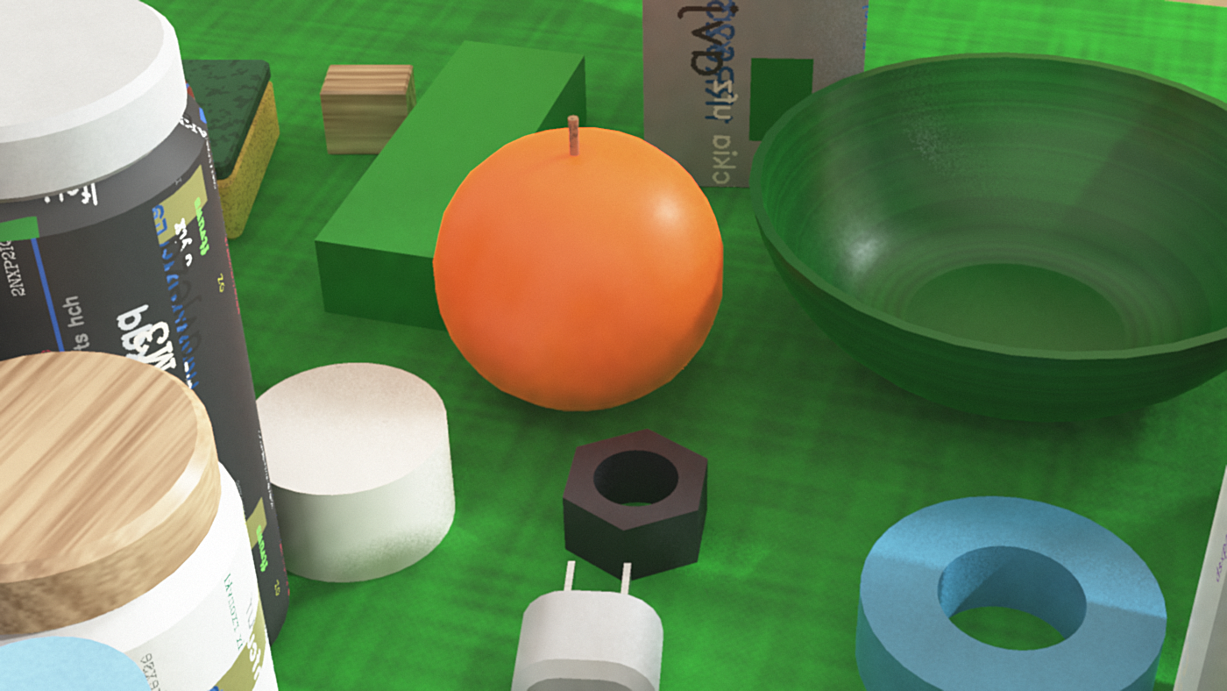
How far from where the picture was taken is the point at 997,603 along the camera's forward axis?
0.421 meters

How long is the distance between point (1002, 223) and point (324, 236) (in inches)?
7.70

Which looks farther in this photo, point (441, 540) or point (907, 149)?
point (907, 149)

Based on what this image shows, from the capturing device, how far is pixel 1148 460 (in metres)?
0.461

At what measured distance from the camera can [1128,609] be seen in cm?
39.3

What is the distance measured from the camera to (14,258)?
1.051ft

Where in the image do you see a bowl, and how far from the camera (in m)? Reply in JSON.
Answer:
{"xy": [1007, 231], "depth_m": 0.533}

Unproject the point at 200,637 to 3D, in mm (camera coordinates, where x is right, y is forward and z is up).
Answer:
(-68, 300, -48)

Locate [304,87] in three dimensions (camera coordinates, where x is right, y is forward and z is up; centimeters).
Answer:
(-10.6, 62.6, 8.8)

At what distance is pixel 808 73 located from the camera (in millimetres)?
541

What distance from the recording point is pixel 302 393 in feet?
1.461

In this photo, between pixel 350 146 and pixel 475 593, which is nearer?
pixel 475 593

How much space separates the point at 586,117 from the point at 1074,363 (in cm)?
23.1

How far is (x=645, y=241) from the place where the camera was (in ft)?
1.447

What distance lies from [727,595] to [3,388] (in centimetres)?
18.1

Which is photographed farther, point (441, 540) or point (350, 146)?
point (350, 146)

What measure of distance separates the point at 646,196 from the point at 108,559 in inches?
7.81

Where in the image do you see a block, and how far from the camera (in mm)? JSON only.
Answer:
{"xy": [365, 106], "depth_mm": 577}

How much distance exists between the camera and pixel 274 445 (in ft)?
1.410
